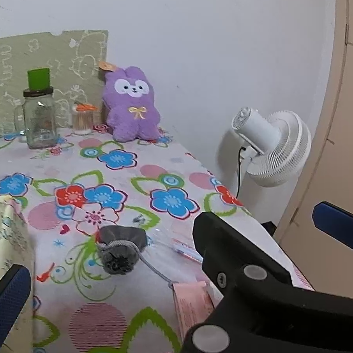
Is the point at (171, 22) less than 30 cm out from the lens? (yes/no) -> No.
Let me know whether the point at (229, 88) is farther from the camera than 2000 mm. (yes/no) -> No.
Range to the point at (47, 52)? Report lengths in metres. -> 0.51 m.
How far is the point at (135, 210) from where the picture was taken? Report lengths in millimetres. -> 359 mm.
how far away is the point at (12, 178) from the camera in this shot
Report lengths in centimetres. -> 37 cm.
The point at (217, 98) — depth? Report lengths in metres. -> 0.82 m.
